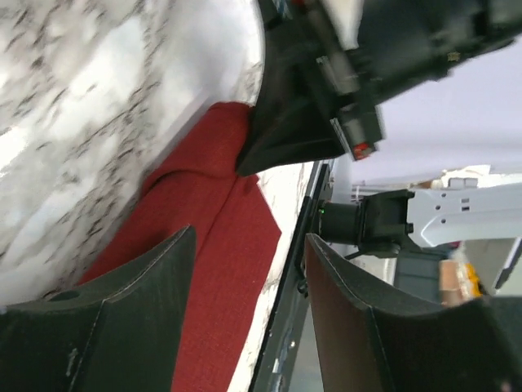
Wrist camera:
**how far left or right do the fingers have to go to be in line with the cloth located at x=194, y=189
Answer in meters.**
left by 0.033 m

